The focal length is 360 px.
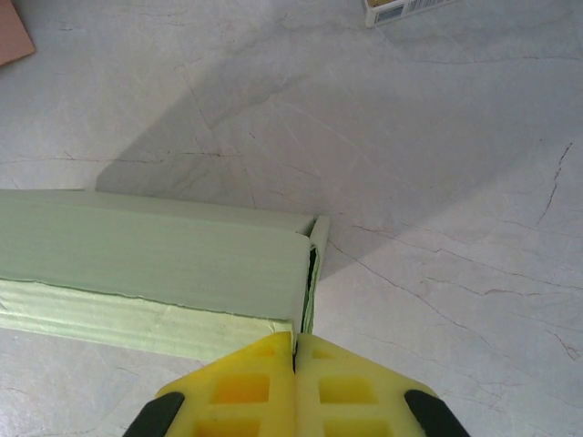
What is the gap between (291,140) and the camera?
20.7cm

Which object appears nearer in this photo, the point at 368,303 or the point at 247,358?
the point at 247,358

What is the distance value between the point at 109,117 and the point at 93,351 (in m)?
0.150

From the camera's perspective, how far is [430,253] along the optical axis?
0.656 feet

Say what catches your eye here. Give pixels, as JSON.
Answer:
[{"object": "box", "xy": [154, 249]}]

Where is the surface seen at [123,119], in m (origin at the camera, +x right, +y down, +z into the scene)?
(-0.101, -0.062, 0.220)

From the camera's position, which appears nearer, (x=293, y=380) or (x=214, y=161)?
(x=293, y=380)

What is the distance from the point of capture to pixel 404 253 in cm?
20.2

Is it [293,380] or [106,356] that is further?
[106,356]

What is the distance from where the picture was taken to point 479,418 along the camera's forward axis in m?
0.201

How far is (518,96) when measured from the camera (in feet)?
0.623

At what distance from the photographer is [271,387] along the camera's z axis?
0.066m

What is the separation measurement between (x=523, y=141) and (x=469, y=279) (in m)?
0.080

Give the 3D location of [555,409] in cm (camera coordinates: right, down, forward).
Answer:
(14.7, 10.4, 19.5)

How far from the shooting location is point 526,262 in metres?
0.193

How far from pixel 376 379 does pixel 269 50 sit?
0.625ft

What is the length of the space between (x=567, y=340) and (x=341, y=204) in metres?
0.143

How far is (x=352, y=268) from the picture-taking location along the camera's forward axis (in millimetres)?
206
